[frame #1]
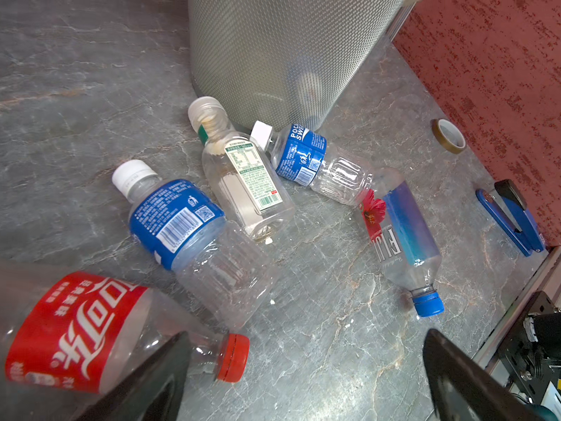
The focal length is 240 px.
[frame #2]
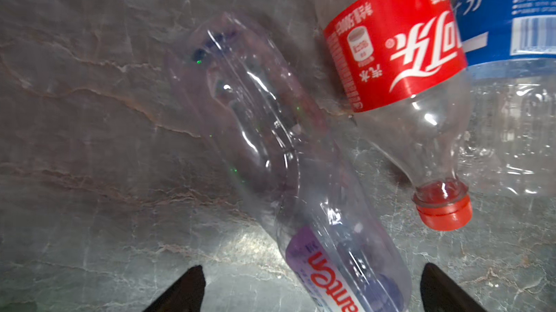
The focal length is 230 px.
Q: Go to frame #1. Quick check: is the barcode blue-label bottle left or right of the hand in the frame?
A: left
